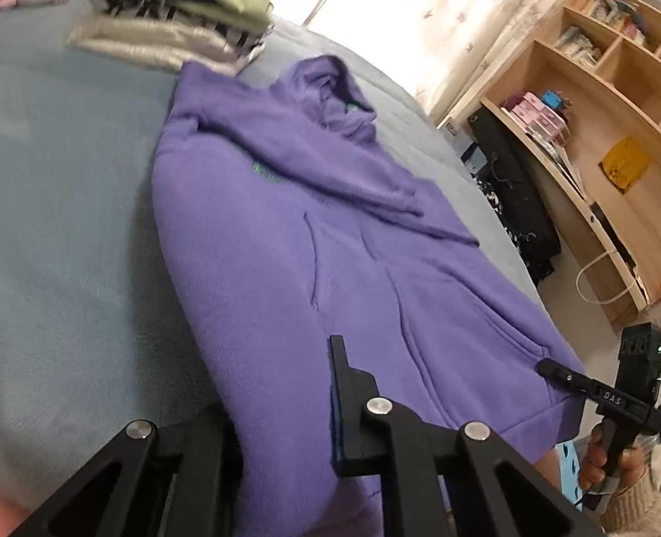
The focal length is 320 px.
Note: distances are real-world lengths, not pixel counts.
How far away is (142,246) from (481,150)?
1.811 meters

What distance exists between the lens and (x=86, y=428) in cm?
13.1

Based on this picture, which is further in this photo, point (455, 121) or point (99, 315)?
point (455, 121)

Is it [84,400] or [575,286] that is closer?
[84,400]

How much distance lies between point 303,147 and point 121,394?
1.108 ft

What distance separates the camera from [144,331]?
0.191m

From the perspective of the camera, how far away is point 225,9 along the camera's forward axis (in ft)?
1.188

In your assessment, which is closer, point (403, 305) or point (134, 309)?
point (134, 309)

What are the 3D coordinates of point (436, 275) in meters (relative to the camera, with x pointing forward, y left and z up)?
(0.389, -0.133, -0.009)

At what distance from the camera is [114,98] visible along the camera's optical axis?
0.297 m

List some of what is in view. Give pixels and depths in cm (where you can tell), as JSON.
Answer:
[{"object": "purple hoodie", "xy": [319, 218], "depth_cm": 33.8}, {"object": "grey-blue bed cover", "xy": [29, 250]}]

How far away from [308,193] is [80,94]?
0.326 m

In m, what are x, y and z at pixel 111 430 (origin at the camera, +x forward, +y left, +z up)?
(0.140, 0.127, -0.099)

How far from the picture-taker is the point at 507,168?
143.7 cm

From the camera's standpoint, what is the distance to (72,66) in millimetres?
277

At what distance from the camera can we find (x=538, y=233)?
1276mm

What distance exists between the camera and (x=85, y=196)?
0.698 feet

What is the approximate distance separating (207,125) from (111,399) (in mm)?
309
